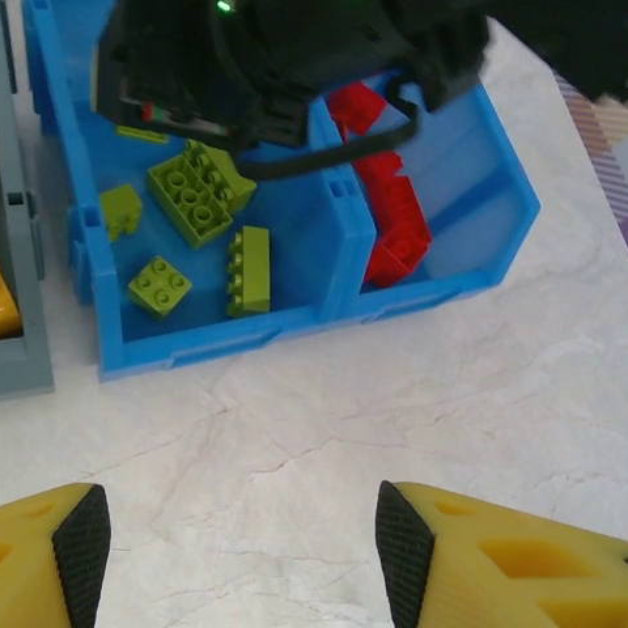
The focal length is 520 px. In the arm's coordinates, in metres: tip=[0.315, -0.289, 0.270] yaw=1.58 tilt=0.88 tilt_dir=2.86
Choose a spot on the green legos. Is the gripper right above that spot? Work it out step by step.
Green legos: at (200, 195)
Spot straight below the gripper: (105, 517)
Error right in the picture ≈ 0.045 m
Error up in the picture ≈ 0.218 m
Picture right, in the arm's axes = (cos(yaw), sin(yaw)) = (cos(1.58), sin(1.58)) = (-0.009, 1.000)
Picture up, in the arm's axes = (-sin(yaw), cos(yaw)) = (-1.000, -0.009)
Move = error right * picture right + error up * picture up = 0.045 * (-0.009, 1.000) + 0.218 * (-1.000, -0.009) = (-0.218, 0.043) m
New position = tip + move = (0.315, -0.289) + (-0.218, 0.043) = (0.097, -0.246) m
Distance to move = sqrt((-0.218)^2 + 0.043^2) = 0.222 m
Lined up (within 0.02 m)? 0.222 >= 0.02, so no
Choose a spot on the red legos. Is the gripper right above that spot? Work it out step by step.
Red legos: at (397, 223)
Spot straight below the gripper: (105, 517)
Error right in the picture ≈ 0.206 m
Error up in the picture ≈ 0.221 m
Picture right, in the arm's axes = (cos(yaw), sin(yaw)) = (cos(1.58), sin(1.58)) = (-0.009, 1.000)
Picture up, in the arm's axes = (-sin(yaw), cos(yaw)) = (-1.000, -0.009)
Move = error right * picture right + error up * picture up = 0.206 * (-0.009, 1.000) + 0.221 * (-1.000, -0.009) = (-0.223, 0.204) m
New position = tip + move = (0.315, -0.289) + (-0.223, 0.204) = (0.092, -0.085) m
Distance to move = sqrt((-0.223)^2 + 0.204^2) = 0.302 m
Lined up (within 0.02 m)? 0.302 >= 0.02, so no
